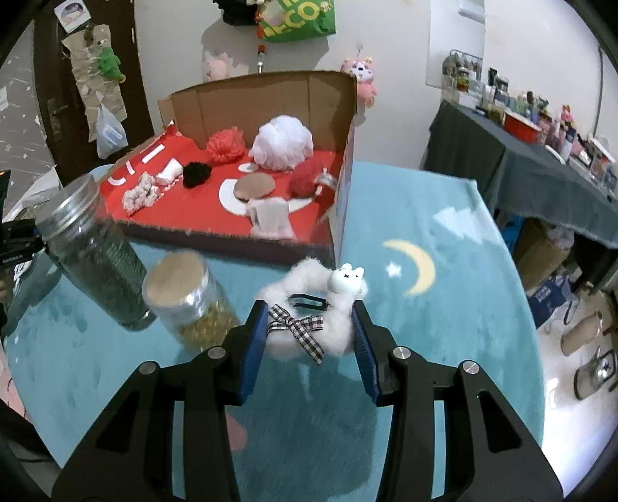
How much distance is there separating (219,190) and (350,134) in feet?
0.592

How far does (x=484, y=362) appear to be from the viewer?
13.0 centimetres

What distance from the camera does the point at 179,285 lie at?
104 mm

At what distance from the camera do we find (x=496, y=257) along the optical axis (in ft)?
0.665

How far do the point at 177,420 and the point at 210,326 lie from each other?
85 mm

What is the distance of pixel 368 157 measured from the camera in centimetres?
121.5

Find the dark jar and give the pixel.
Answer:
[93, 251]

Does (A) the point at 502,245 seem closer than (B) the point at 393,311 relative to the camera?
No

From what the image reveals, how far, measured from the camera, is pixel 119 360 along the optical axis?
0.139m

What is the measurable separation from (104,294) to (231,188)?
21.5cm

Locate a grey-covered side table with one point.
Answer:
(540,174)

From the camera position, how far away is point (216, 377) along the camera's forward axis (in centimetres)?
6.5

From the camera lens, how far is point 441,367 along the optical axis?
0.068 m

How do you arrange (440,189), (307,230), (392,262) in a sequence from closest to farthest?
(392,262) < (307,230) < (440,189)

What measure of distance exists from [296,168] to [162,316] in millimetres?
230

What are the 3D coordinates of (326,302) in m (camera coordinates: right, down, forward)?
(0.010, 0.029, 0.119)

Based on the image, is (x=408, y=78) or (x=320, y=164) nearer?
(x=320, y=164)

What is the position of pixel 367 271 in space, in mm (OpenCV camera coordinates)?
(53, 22, 205)

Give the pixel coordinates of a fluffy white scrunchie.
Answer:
[339,328]

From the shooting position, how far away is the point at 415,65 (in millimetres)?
792
